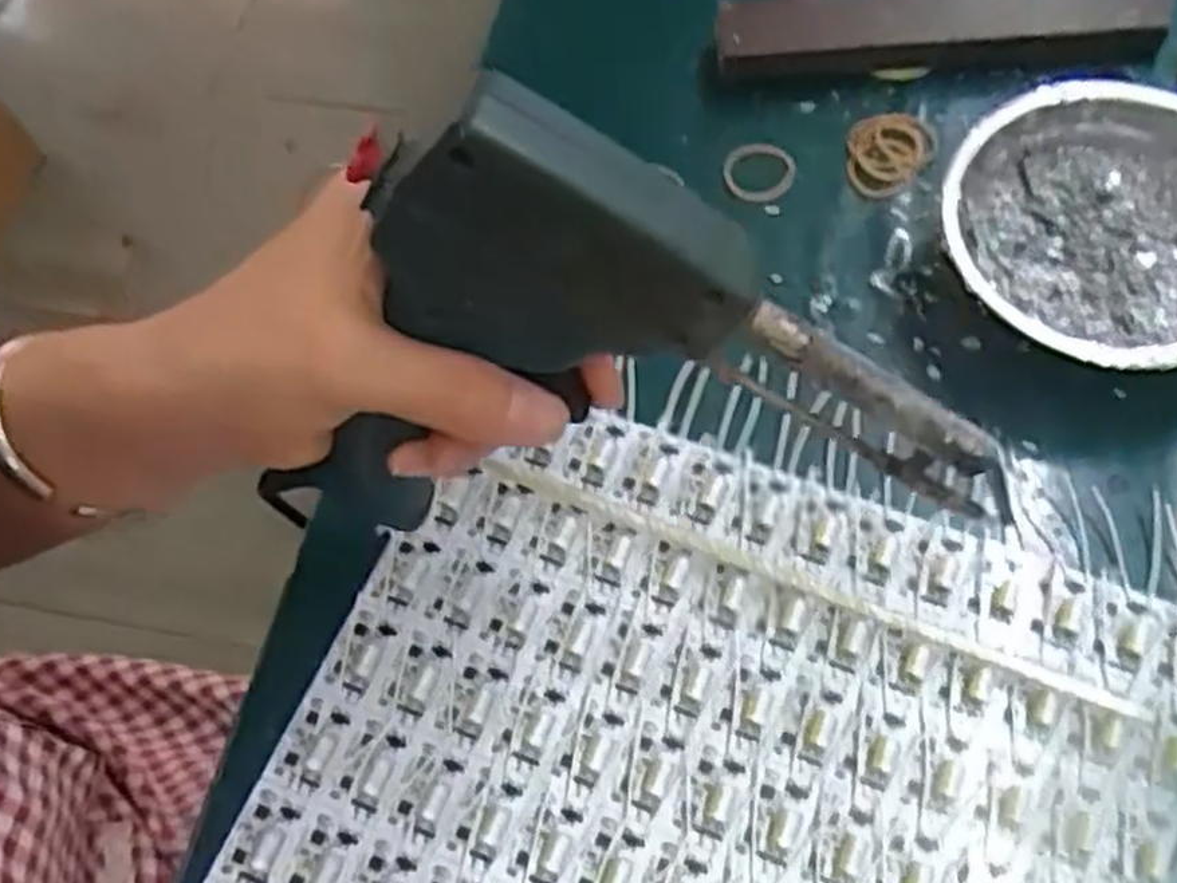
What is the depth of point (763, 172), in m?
0.426
